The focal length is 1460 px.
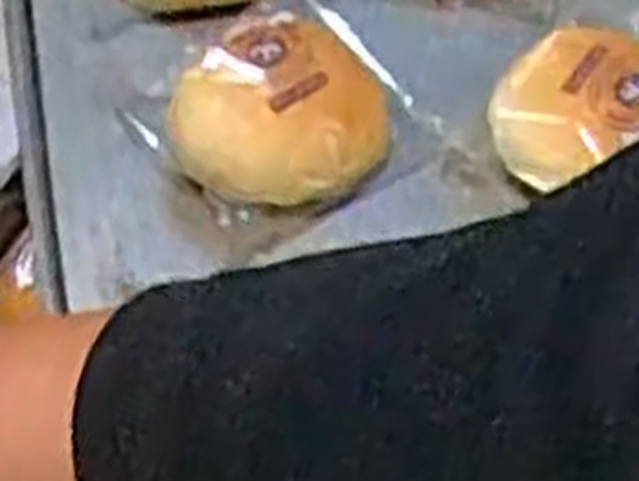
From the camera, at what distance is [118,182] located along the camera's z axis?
68.1cm

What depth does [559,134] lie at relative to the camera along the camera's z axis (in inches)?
26.49

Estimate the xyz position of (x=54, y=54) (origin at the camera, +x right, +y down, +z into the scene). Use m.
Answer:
(-0.131, -0.092, 0.712)

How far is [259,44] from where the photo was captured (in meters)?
0.66

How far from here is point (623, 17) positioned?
0.76m

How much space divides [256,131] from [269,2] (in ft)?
0.30

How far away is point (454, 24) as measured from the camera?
0.75 meters

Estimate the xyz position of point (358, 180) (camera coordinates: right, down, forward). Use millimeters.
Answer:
(18, -28, 677)

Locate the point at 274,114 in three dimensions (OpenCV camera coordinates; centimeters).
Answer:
(-2.0, -5.6, 65.3)

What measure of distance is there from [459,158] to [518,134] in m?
0.03

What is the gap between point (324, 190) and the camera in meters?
0.67

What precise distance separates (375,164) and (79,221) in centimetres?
13.9

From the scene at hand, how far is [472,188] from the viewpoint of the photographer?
69.4cm

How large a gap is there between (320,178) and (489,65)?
0.421ft

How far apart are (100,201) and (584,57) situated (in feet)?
0.77

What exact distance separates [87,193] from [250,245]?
0.08m

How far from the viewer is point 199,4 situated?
724 millimetres

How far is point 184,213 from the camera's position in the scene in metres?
0.67
